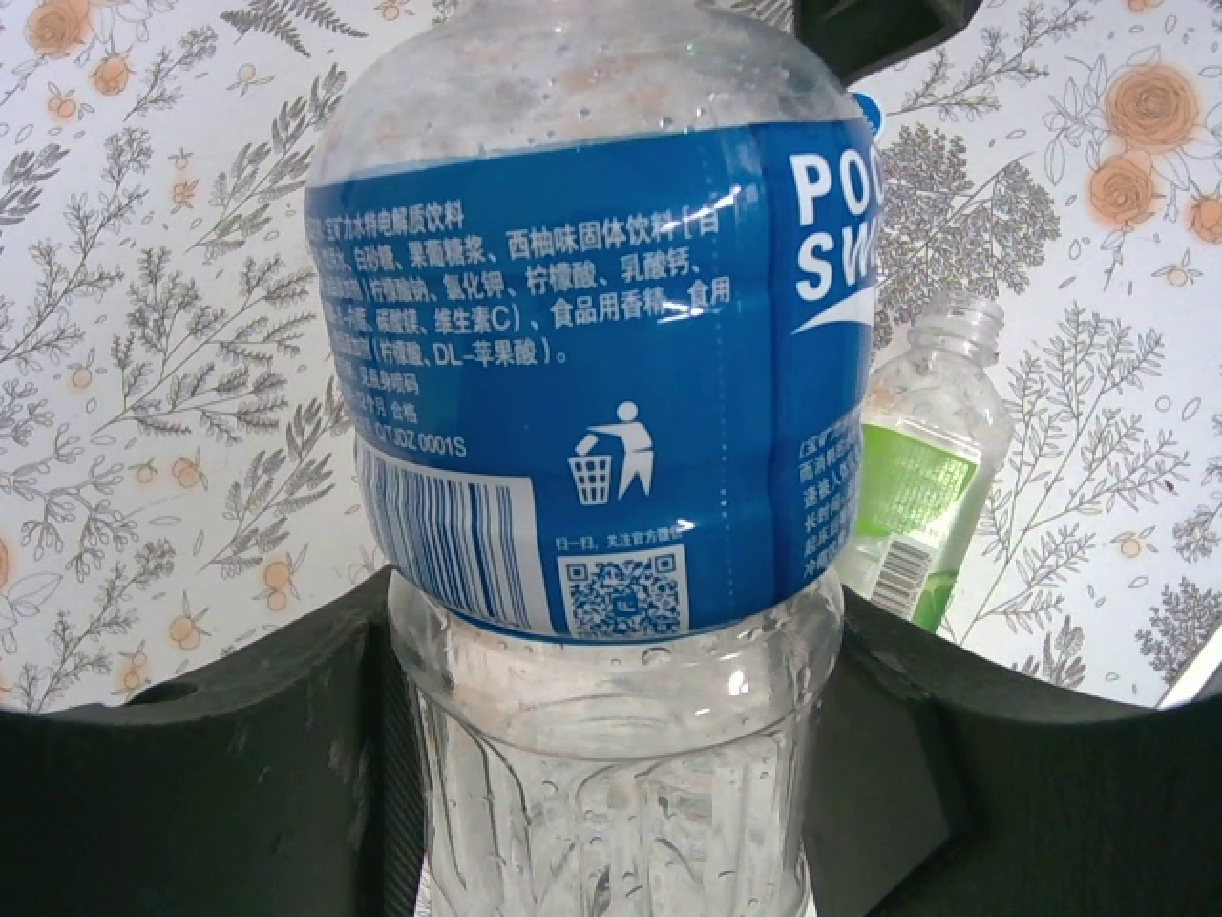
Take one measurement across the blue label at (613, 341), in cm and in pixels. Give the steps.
Actual size ~ 4.4 cm
Opposite edges: (586, 146), (656, 636)
Size in pixels = sqrt((656 - 586)**2 + (636 - 146)**2) = 495 px
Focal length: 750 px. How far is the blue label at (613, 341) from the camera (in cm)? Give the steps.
Distance = focal length * actual size / size in pixels = 750 * 4.4 / 495 = 6.7 cm
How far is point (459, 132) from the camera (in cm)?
6.3
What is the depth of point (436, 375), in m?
0.066
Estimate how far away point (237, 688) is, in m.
0.077
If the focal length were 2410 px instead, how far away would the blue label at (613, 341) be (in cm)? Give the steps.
Distance = focal length * actual size / size in pixels = 2410 * 4.4 / 495 = 21.4 cm
